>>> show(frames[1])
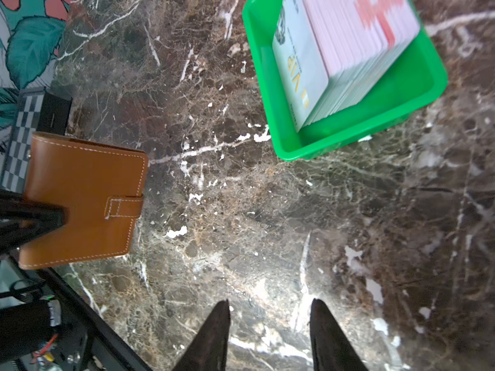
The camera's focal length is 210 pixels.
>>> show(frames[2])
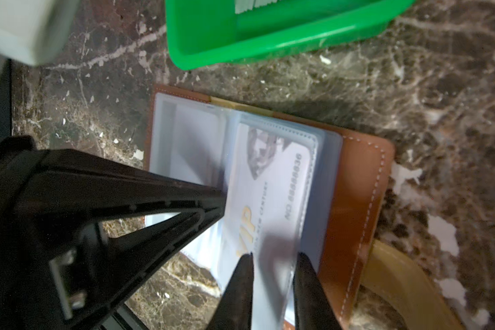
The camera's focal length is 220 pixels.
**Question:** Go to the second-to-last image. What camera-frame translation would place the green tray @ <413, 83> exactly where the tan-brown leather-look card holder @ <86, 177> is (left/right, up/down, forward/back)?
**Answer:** left 235 millimetres, down 48 millimetres and forward 49 millimetres

